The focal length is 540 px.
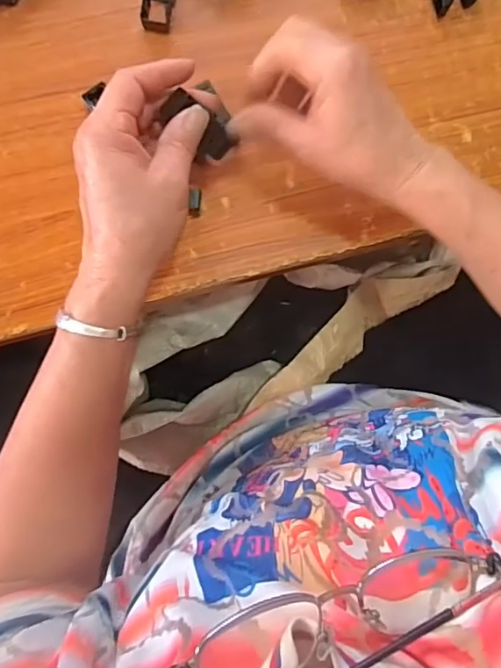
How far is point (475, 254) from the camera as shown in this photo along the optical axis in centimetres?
34.6

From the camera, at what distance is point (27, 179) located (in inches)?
17.41

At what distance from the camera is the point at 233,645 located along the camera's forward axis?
260 millimetres

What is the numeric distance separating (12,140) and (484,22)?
412 millimetres

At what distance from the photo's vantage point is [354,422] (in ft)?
1.26

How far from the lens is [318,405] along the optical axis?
1.649 ft

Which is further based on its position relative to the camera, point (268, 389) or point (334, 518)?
point (268, 389)

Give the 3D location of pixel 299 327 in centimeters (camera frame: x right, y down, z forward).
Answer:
(5.8, -0.7, 62.9)

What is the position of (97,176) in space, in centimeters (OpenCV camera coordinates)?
(-8.8, -9.2, 32.1)

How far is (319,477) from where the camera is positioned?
0.32 metres

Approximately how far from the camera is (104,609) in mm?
320

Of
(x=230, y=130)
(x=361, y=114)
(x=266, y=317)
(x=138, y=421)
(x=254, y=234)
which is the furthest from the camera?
(x=266, y=317)

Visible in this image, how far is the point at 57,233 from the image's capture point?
441 millimetres

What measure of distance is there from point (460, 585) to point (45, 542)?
24.0cm

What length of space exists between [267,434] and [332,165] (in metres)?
0.23

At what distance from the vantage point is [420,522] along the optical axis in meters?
0.27

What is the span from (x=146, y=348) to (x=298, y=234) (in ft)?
0.58

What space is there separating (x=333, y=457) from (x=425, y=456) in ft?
0.20

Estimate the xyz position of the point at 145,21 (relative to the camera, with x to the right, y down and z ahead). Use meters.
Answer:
(-0.085, -0.254, 0.442)

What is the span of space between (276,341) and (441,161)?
0.32 m

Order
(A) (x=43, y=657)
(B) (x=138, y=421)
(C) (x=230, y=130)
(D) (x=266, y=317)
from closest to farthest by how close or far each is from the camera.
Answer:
1. (A) (x=43, y=657)
2. (C) (x=230, y=130)
3. (B) (x=138, y=421)
4. (D) (x=266, y=317)

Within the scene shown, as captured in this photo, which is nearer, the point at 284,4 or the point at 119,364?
the point at 119,364

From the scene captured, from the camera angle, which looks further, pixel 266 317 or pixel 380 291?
pixel 266 317
